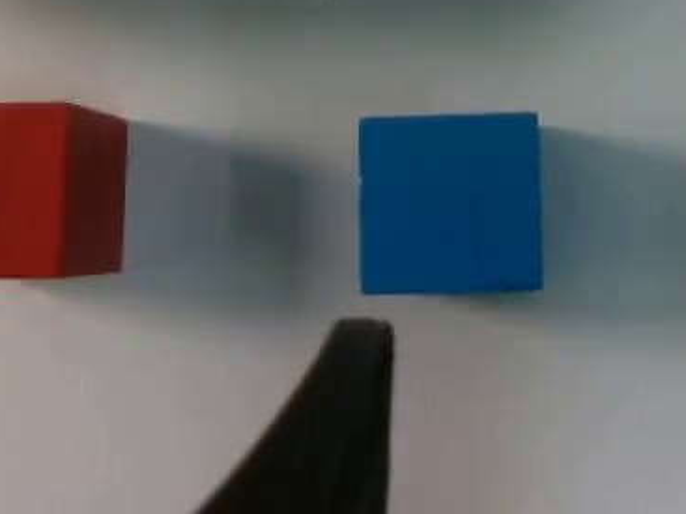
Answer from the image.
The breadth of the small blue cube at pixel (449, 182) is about 0.049 metres.
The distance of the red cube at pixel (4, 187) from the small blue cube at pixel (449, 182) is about 0.123 metres.
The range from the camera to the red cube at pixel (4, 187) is 0.316 metres.
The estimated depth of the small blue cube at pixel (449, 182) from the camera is 0.309 metres.
